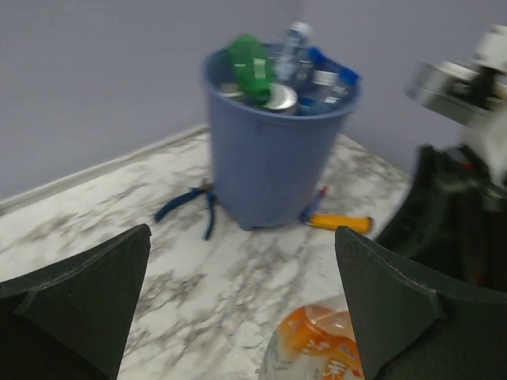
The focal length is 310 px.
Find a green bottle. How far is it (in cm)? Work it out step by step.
Pixel: (254, 73)
Edges: (235, 75), (271, 63)
Size in the image = √((271 - 235)² + (75 - 63)²) = 38 px
Real size ≈ 5.3 cm
Depth = focal length · real size / size in the image = 310 · 5.3 / 38 = 43.2 cm
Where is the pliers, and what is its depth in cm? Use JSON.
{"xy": [204, 189], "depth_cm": 64.6}
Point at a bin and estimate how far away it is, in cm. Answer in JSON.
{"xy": [270, 156], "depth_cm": 44.1}
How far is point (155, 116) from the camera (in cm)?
73.9
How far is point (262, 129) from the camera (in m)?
0.404
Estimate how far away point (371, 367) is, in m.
0.105
